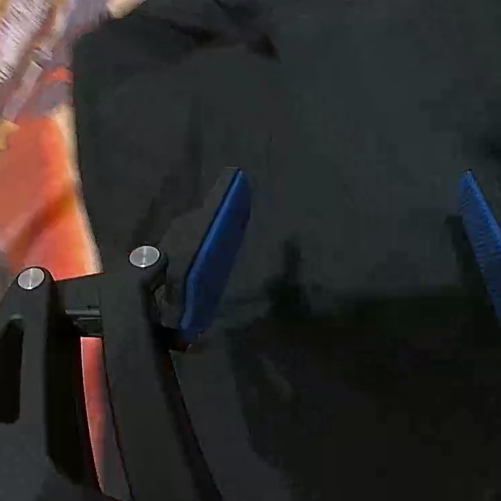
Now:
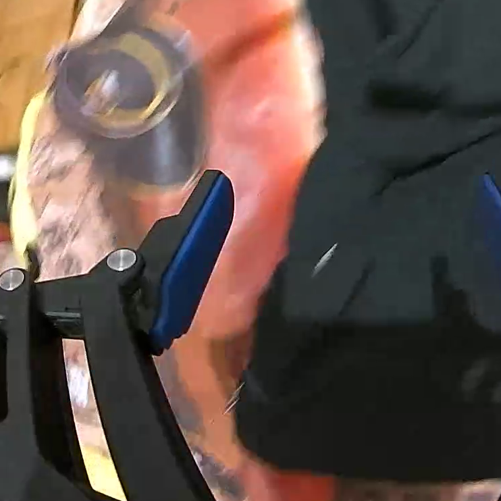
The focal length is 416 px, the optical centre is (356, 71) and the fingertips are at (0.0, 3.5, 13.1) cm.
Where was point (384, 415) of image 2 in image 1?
out of view
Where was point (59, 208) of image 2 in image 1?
out of view
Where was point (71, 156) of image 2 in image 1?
out of view
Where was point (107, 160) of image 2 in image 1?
out of view
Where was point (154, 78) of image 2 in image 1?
out of view
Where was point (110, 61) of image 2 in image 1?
out of view
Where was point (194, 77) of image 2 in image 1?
[2, 270]
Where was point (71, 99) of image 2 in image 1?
out of view
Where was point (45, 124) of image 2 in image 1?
out of view
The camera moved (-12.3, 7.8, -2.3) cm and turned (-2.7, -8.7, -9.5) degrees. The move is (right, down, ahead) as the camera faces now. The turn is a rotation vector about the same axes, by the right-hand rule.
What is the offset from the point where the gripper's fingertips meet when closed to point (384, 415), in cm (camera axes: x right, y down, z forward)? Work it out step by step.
Match in image 1: out of view, so can't triangulate
Depth by eye ≈ 15.1 cm
Right of the camera ≈ 1.4 cm
Down from the camera ≈ 16.9 cm
From the fingertips = (right, down, depth) − fingertips = (1.4, 16.9, 15.1) − (0.0, 3.5, 13.1) = (1.4, 13.4, 2.0) cm
Is that point where the fingertips would close? no
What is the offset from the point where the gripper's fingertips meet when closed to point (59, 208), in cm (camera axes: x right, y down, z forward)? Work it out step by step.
Match in image 1: out of view, so can't triangulate
Depth by eye ≈ 21.9 cm
Right of the camera ≈ -20.3 cm
Down from the camera ≈ 9.4 cm
From the fingertips = (right, down, depth) − fingertips = (-20.3, 9.4, 21.9) − (0.0, 3.5, 13.1) = (-20.3, 5.9, 8.8) cm
Is that point where the fingertips would close? no
